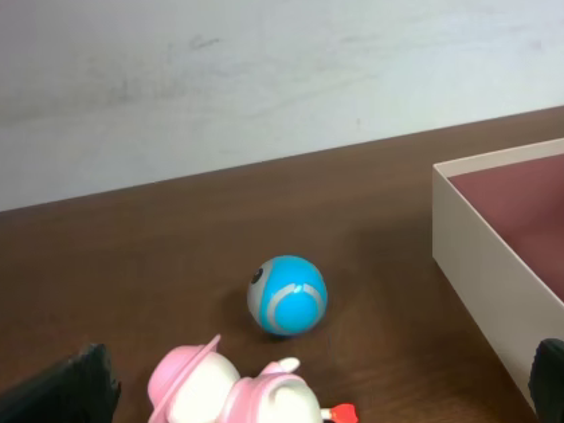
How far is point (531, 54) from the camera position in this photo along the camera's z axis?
58.4 cm

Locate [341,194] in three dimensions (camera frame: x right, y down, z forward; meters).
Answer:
(0.072, -0.021, 0.514)

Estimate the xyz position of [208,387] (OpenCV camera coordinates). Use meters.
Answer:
(-0.041, 0.101, 0.255)

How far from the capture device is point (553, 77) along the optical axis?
603mm

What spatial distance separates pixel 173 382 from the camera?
25.6 centimetres

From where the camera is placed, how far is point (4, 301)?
454 millimetres

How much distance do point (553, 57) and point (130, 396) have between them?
0.67 meters

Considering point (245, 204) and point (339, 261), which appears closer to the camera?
point (339, 261)

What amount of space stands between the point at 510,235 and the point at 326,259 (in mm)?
171

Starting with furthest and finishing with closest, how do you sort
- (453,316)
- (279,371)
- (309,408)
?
(453,316) → (279,371) → (309,408)

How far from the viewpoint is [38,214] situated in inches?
24.29

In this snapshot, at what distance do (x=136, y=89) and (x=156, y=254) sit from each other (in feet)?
0.77

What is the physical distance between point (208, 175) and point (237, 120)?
0.09 metres

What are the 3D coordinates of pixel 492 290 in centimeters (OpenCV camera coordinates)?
(13.7, 5.2, 27.1)

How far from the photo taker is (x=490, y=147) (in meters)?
0.55

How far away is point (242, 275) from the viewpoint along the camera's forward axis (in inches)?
16.38

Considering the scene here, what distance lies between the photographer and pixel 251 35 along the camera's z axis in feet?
1.82

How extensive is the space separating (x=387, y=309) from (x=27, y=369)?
28.8cm

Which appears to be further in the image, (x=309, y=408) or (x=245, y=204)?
(x=245, y=204)

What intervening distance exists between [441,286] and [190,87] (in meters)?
0.41

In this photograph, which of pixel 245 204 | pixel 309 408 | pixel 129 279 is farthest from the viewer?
pixel 245 204

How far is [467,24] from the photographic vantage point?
560 mm

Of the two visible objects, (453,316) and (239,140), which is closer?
(453,316)
